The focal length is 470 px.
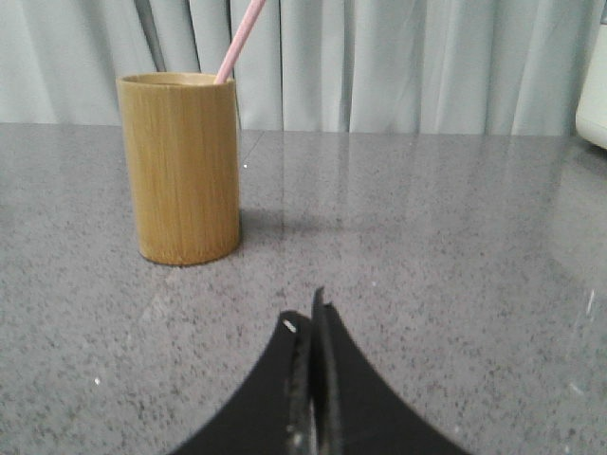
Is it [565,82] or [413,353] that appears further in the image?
[565,82]

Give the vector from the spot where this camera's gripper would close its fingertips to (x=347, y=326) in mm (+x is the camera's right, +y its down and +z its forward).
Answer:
(26, 35, 168)

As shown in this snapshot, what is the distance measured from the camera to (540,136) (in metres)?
0.74

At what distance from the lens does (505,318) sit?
0.29 metres

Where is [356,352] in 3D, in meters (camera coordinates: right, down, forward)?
(0.011, 0.026, 0.091)

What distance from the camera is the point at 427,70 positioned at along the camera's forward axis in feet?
2.35

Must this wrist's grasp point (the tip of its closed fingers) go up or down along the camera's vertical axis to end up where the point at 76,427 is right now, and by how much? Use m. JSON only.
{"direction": "down", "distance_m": 0.065}

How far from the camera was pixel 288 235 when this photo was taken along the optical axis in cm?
40.3

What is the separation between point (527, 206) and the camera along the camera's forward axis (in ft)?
1.53

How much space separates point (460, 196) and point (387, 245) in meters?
0.15

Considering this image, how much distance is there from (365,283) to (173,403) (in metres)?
0.15

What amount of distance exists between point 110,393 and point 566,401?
0.23 metres

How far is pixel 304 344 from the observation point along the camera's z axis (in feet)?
0.31

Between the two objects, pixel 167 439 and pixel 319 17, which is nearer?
pixel 167 439

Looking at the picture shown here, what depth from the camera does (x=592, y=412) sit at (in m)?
0.22

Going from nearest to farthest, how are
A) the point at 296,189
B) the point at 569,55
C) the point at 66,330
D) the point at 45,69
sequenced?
the point at 66,330 → the point at 296,189 → the point at 569,55 → the point at 45,69

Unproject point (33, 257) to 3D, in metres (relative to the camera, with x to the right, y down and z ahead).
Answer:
(-0.206, 0.032, 0.364)

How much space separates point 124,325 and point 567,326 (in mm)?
269

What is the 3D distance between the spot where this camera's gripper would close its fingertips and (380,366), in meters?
0.15

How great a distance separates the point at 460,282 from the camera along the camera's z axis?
333mm

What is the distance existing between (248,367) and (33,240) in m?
0.25

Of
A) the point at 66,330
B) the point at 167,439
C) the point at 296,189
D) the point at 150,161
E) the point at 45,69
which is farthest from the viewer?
the point at 45,69

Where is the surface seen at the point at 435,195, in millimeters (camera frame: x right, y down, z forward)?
(143, -22, 495)

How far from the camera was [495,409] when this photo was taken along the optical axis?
22.6cm

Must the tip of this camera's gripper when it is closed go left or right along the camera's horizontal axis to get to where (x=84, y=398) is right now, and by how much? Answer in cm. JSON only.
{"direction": "left", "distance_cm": 10.9}

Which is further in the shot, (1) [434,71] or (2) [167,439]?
(1) [434,71]

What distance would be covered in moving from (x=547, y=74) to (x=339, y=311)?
23.11 inches
